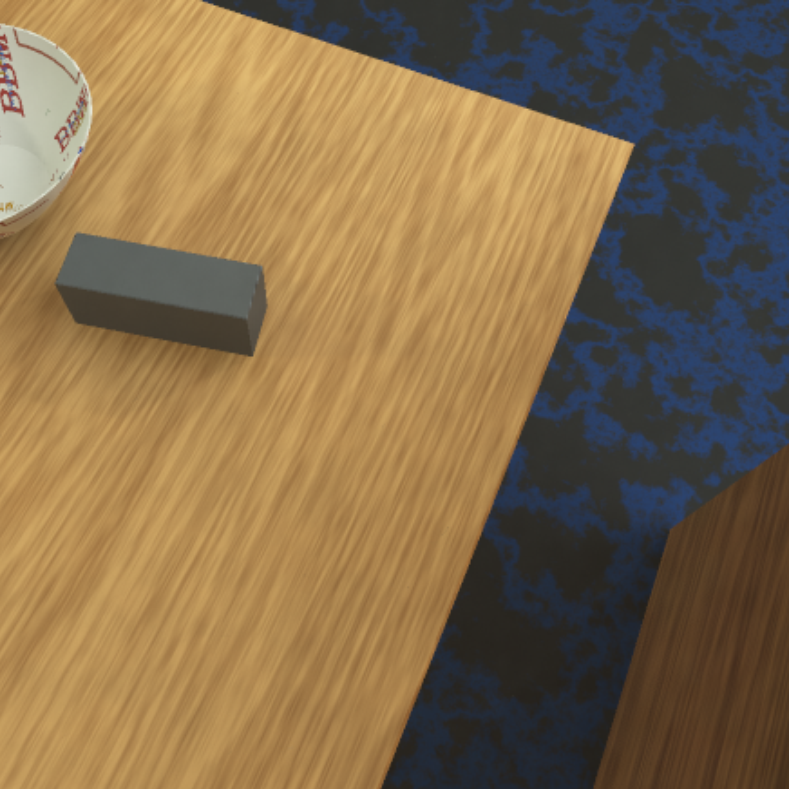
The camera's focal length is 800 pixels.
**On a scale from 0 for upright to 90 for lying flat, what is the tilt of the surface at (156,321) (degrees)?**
0 deg.

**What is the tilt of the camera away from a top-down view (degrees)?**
27 deg.

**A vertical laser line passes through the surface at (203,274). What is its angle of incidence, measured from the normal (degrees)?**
0 deg.

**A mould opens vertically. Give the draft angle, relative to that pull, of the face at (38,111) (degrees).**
38 deg.

